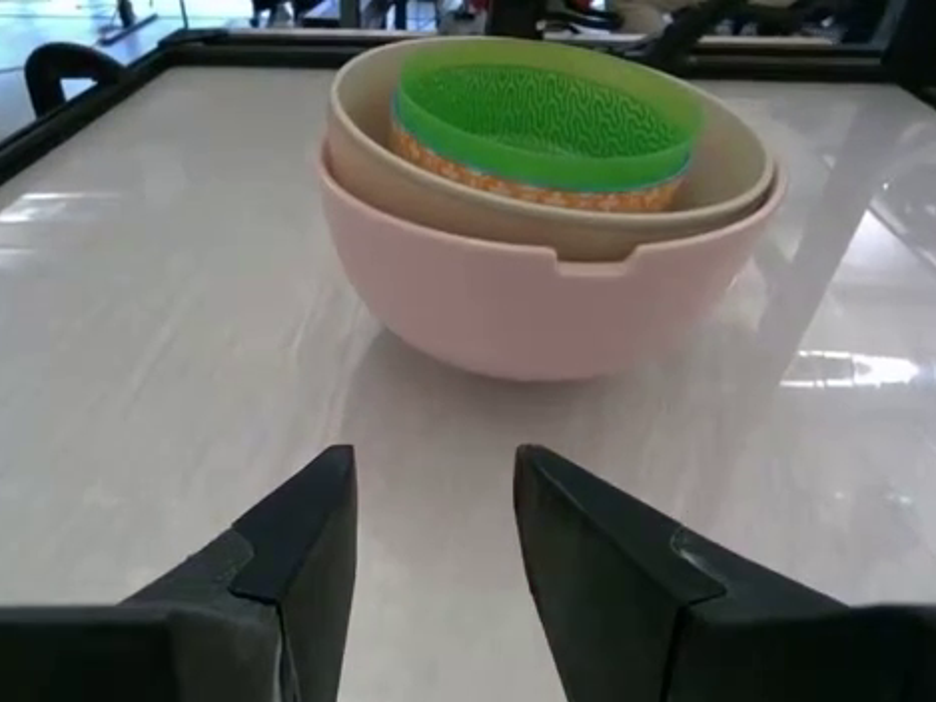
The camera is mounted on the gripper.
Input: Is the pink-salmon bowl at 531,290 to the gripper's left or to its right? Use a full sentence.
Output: To reach the pink-salmon bowl at 531,290, the hand has to go right.
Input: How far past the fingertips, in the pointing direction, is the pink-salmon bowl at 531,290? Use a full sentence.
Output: The forward distance from the fingertips along the approach axis to the pink-salmon bowl at 531,290 is 4.0 in.
